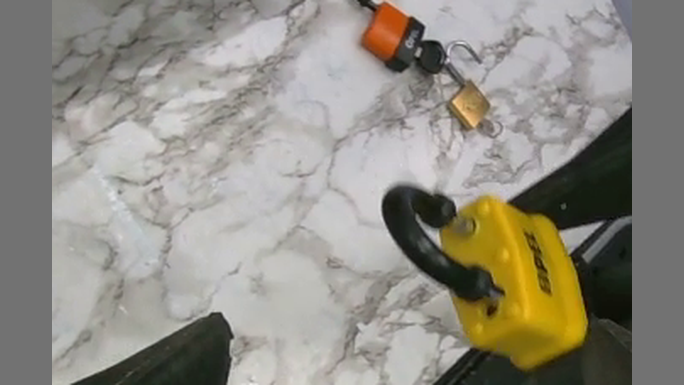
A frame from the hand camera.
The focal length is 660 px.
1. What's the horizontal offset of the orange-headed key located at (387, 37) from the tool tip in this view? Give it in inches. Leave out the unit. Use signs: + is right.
-1.2
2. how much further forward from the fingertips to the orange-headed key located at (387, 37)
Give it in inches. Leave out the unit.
15.4
